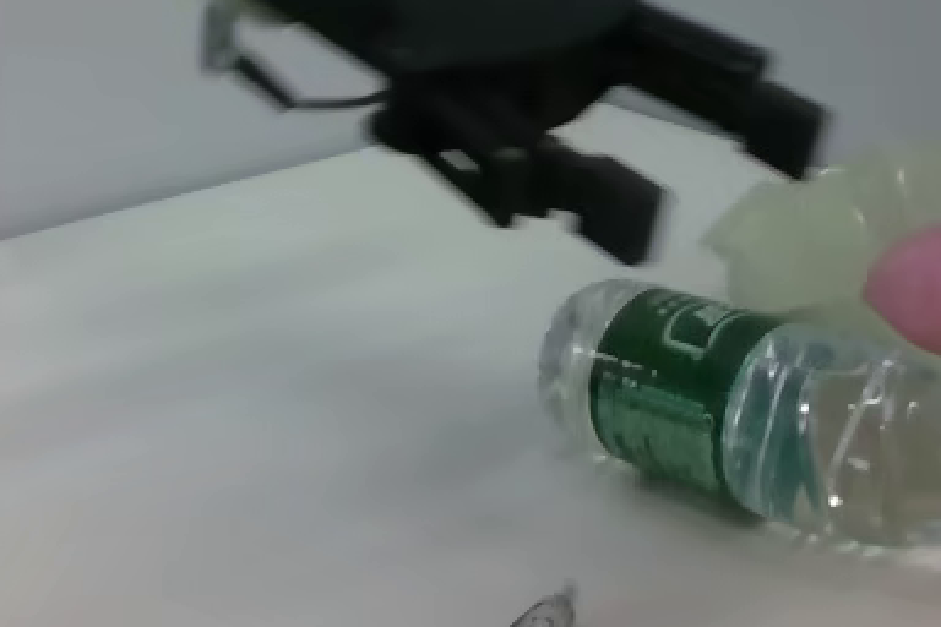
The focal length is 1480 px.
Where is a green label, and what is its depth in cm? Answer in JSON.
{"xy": [672, 349], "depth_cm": 46.4}
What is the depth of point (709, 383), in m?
0.448
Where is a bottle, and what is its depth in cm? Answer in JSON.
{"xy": [834, 434], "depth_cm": 42.1}
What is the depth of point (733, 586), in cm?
43.4
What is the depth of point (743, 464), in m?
0.437
